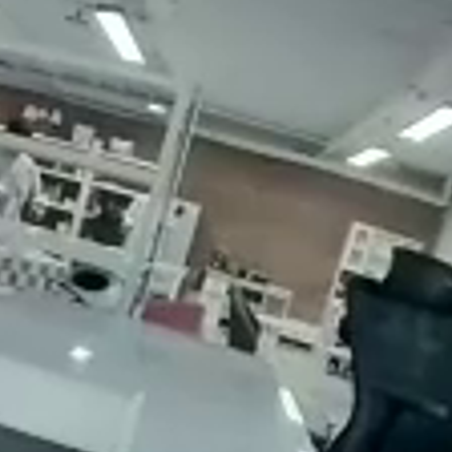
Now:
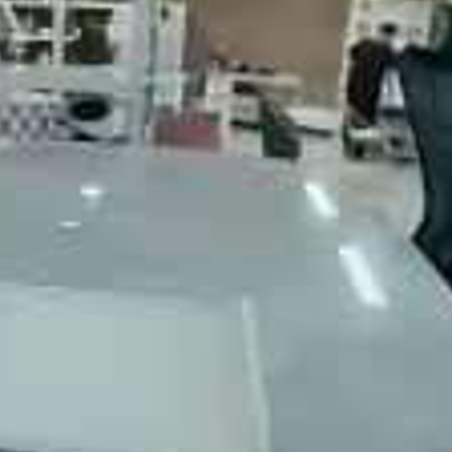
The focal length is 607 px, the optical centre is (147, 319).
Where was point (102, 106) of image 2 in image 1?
[103, 281]
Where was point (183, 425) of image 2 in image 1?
[83, 433]
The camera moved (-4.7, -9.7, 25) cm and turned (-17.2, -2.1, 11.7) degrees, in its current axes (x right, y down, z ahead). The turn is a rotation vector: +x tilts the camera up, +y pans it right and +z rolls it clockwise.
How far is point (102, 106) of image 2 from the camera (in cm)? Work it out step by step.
Match in image 1: (103, 281)
Lens distortion: too large to triangulate
Depth by eye ≈ 258.9 cm
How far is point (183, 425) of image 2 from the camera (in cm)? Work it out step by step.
Match in image 1: (83, 433)
Lens distortion: small
Corrected for the turn = (83, 433) rotated by (17.2, 2.1, -11.7) degrees = (112, 259)
Parallax in y = 259 - 425 = -166 px
Pixels from centre = 259 - 319 = -60 px
Depth = (focal length * move down - pixels from centre * move ahead) / parallax = (607 * (-9.7) - (-60) * 25) / (-166) = (-5887.9 - (-1500)) / (-166) = -4387.9 / (-166) = 26.4 cm
